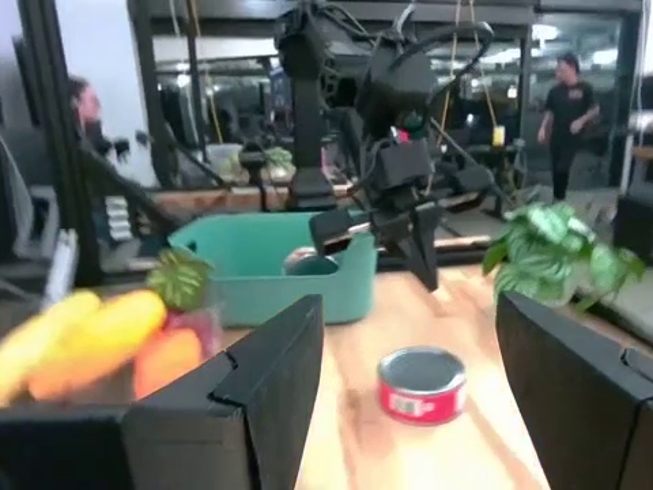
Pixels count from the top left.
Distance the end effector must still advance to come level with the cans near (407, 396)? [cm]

About 22.2 cm

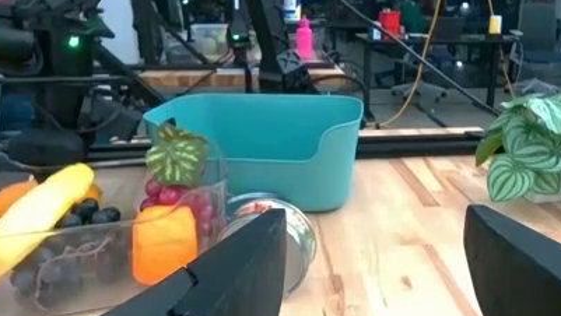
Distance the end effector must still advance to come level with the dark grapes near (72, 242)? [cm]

About 22.7 cm

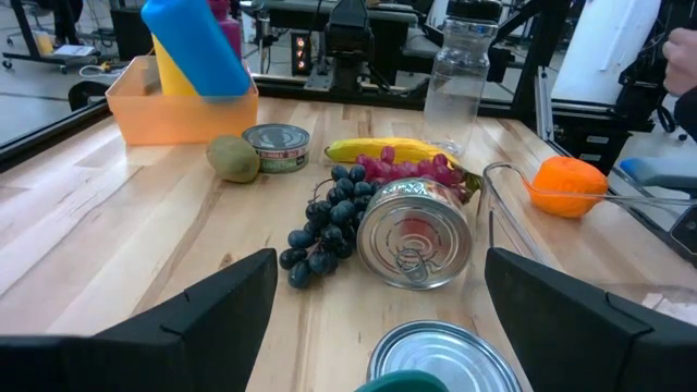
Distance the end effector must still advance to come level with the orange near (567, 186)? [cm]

About 27.1 cm

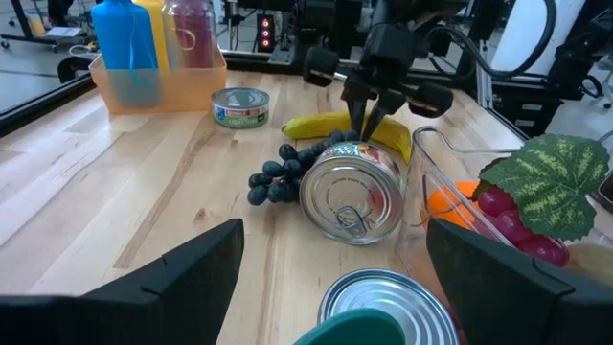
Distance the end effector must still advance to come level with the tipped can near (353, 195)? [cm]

About 13.2 cm

